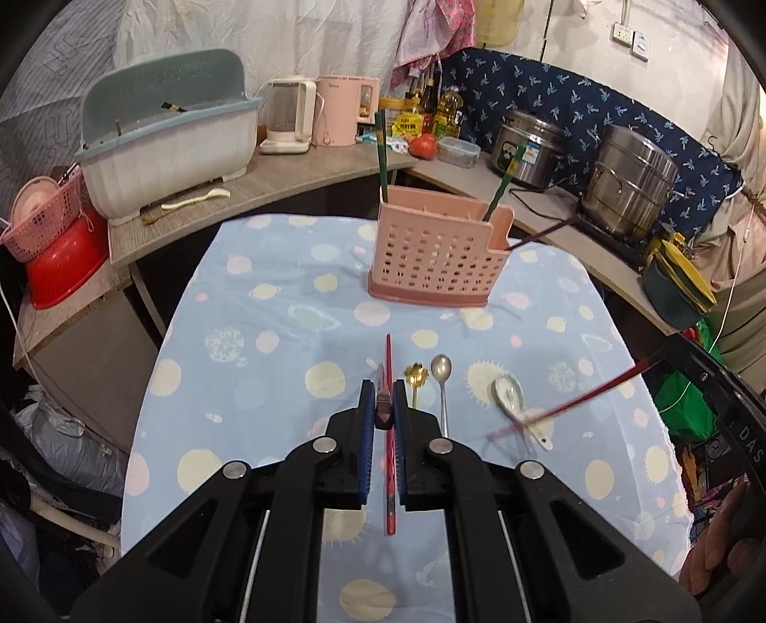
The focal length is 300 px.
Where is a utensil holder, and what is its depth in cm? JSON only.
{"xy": [437, 254], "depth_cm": 36.7}
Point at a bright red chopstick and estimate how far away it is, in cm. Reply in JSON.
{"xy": [389, 366], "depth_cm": 34.7}
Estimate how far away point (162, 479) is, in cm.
19.6
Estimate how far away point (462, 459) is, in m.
0.07
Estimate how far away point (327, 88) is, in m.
0.66
